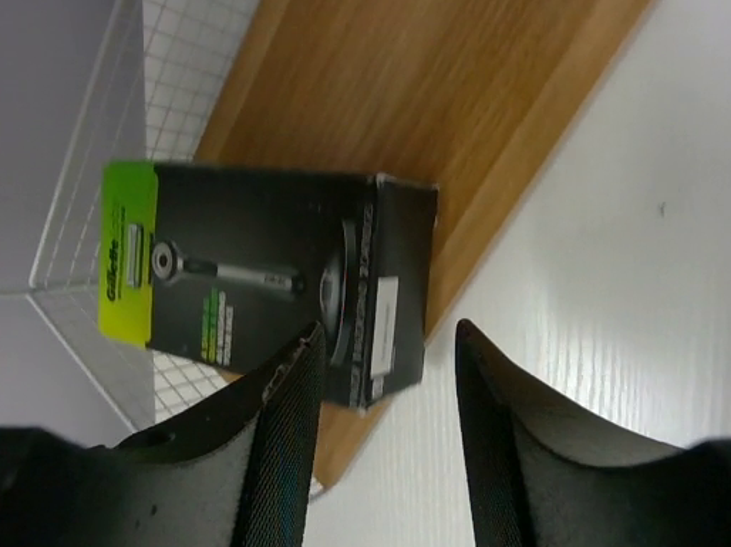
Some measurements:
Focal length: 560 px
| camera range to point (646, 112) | 222 mm. |
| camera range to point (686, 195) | 217 mm. |
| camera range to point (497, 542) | 84 mm. |
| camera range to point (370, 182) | 218 mm. |
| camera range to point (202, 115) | 347 mm. |
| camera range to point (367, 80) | 281 mm. |
